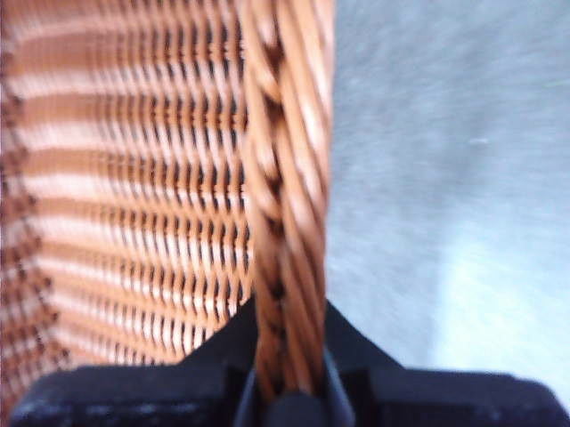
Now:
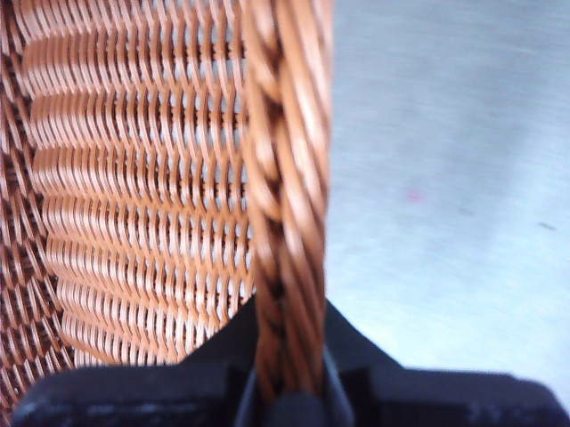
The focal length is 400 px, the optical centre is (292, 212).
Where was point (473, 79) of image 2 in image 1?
[387, 203]
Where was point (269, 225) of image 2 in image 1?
moved
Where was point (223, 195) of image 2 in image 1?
moved
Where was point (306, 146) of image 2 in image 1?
moved
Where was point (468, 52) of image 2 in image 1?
[367, 158]
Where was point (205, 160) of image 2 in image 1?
moved
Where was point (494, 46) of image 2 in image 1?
[413, 140]
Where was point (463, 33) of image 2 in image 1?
[350, 125]
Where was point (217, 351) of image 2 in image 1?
on the gripper
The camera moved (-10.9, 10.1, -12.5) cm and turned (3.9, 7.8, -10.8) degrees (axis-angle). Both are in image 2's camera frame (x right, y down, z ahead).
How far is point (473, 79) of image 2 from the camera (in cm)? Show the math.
In image 1: (387, 203)
Lens distortion: small
Corrected for the turn = (387, 203) rotated by (-3.9, -7.8, 10.8) degrees = (329, 243)
Shift in y = 243 - 79 = 164 px
Pixels from centre = 243 - 212 = 31 px
Depth = (focal length * move down - pixels from centre * move ahead) / shift = (400 * 10.1 - 31 * (-12.5)) / 164 = (4040 - (-387.5)) / 164 = 4427.5 / 164 = 27.0 cm
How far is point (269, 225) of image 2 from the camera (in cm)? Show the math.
In image 1: it moved, so can't triangulate
Depth ~ 8.0 cm
